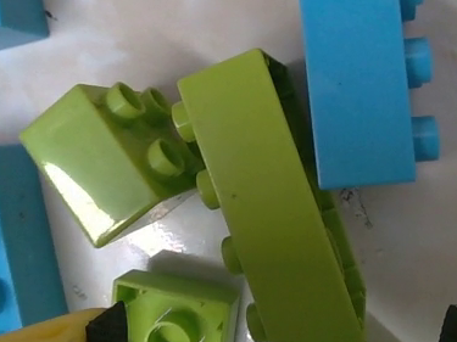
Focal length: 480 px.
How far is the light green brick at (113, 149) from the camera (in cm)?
10.3
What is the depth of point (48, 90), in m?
0.138
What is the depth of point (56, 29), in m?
0.137
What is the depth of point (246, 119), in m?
0.097
